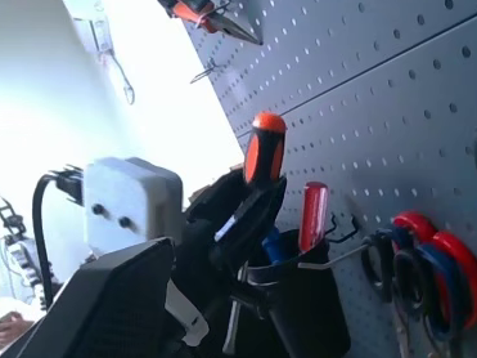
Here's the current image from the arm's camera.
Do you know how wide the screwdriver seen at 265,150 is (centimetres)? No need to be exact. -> 2 cm
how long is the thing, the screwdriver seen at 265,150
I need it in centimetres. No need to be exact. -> 5 cm
